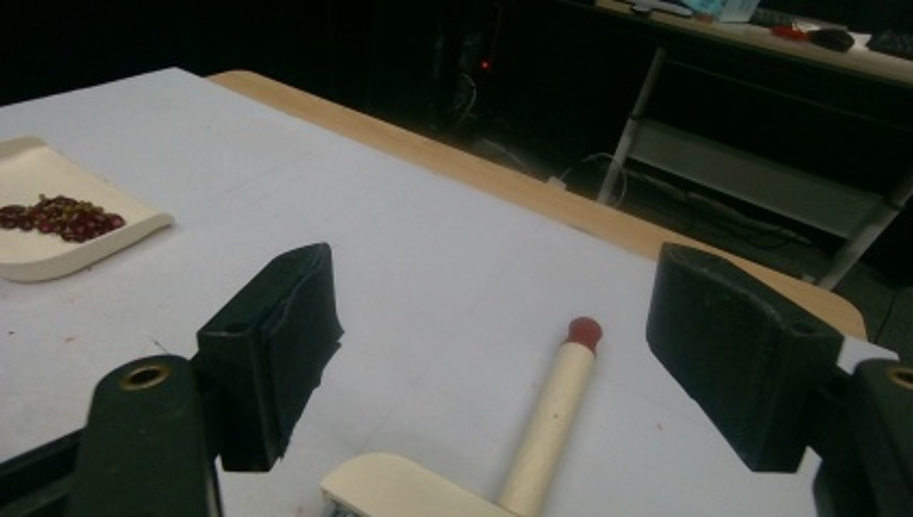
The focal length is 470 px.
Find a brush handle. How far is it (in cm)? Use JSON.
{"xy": [571, 354], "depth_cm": 27.7}
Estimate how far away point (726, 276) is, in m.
0.081
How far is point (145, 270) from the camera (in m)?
0.316
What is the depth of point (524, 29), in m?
1.765
